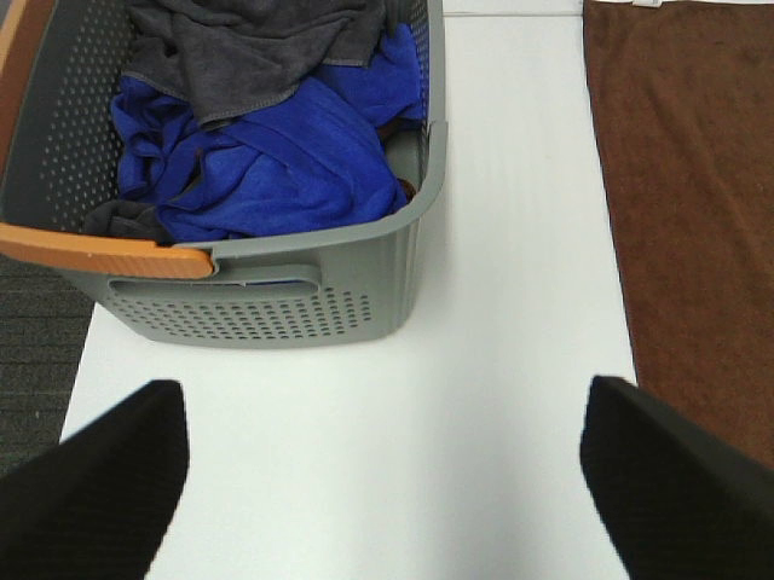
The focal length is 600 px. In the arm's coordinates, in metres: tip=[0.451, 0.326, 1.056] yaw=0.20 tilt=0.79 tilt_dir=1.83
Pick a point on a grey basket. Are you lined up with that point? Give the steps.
Grey basket: at (273, 283)
Spot straight below the gripper: (401, 505)
Gap right in the image ≈ -0.075 m
Gap up in the image ≈ 0.117 m
Image right, in the arm's axes = (cos(yaw), sin(yaw)) = (cos(0.20), sin(0.20)) = (0.980, 0.199)
Image up, in the arm's axes = (-sin(yaw), cos(yaw)) = (-0.199, 0.980)
Move = gap right × image right + gap up × image up = -0.075 × (0.980, 0.199) + 0.117 × (-0.199, 0.980) = (-0.097, 0.100) m
Goal = tip + move = (0.451, 0.326) + (-0.097, 0.100) = (0.354, 0.426) m
Distance to move = √((-0.097)² + 0.100²) = 0.139 m
Lined up (within 0.02 m)? 0.139 ≥ 0.02, so no
